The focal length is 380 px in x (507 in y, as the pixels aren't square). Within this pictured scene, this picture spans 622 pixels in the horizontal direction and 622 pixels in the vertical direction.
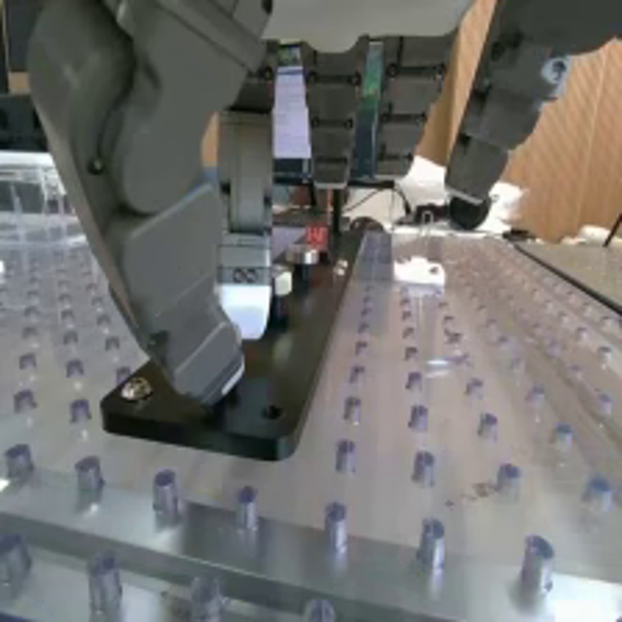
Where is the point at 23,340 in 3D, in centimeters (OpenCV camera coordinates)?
(-14.8, 1.2, 19.2)

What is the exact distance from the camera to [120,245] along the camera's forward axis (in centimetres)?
6.6

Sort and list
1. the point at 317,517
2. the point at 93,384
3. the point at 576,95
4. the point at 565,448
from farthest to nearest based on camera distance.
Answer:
the point at 576,95 → the point at 93,384 → the point at 565,448 → the point at 317,517

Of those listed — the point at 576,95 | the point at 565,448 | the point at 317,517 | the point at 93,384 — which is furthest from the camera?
the point at 576,95

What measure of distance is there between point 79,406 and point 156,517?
61mm

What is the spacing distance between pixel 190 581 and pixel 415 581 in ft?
0.166

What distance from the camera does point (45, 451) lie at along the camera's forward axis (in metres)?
0.120

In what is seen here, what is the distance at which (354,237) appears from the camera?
1.447 feet

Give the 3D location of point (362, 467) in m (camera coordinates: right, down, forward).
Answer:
(0.015, 0.037, 0.118)

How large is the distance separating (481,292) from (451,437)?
0.575ft

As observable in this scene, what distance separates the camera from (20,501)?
0.102 meters

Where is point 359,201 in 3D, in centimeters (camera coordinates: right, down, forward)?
(14.3, -26.1, 121.7)

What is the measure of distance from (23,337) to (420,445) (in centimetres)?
19.9

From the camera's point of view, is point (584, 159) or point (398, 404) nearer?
point (398, 404)

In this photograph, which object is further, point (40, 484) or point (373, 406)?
point (373, 406)

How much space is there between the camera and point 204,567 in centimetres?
8.7

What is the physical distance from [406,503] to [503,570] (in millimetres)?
26

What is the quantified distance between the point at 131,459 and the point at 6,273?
26.8 cm

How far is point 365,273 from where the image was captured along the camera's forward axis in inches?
12.83

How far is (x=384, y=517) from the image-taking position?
10.1cm

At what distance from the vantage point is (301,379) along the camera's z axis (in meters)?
0.148

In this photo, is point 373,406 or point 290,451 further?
point 373,406

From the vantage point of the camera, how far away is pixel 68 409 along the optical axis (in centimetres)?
14.0
